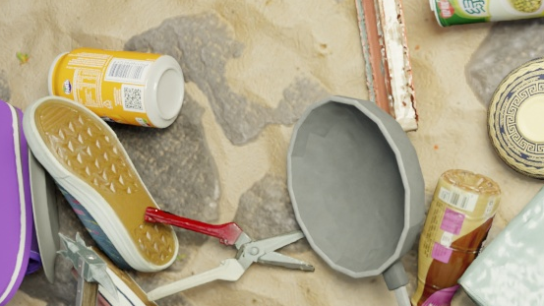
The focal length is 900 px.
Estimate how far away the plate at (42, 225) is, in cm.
104.2
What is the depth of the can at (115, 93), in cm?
101.0
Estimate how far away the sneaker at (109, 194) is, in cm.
102.0
